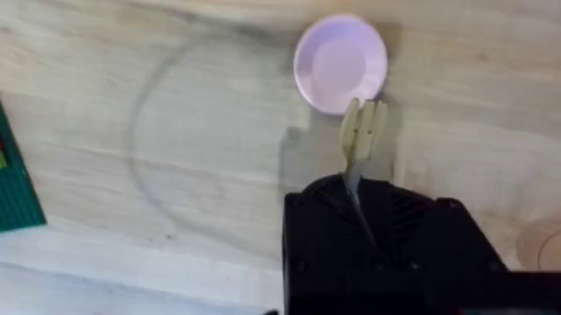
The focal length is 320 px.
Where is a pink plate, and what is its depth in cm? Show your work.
Position in the image: (339, 57)
Endpoints: (297, 85), (382, 40)
Span in the image = √((382 - 297)² + (85 - 40)²) = 96 px
Actual span ≈ 8.0 cm
Distance = focal length × actual span / span in the image = 320 × 8.0 / 96 = 26.7 cm
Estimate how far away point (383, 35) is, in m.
0.276
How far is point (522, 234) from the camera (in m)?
0.316
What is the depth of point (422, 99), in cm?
28.9
